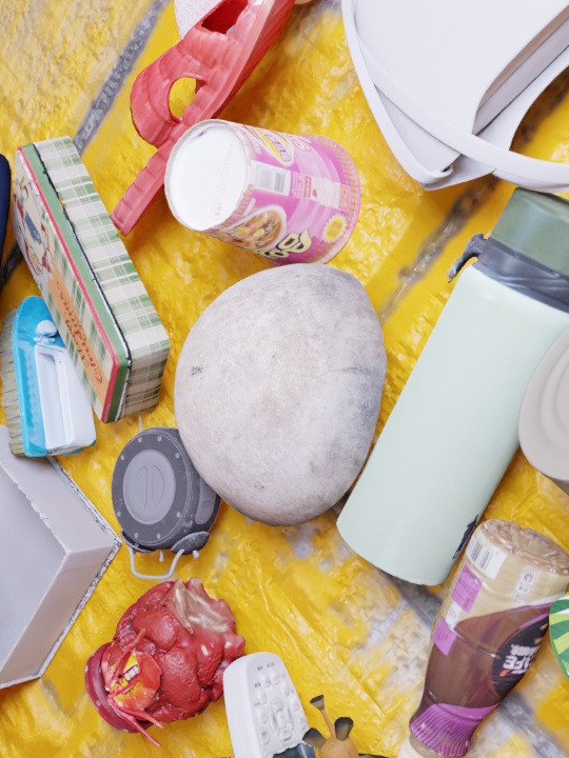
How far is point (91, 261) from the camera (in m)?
0.719
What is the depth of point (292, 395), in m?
0.586
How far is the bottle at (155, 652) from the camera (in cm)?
69.3
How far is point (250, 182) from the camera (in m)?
0.594
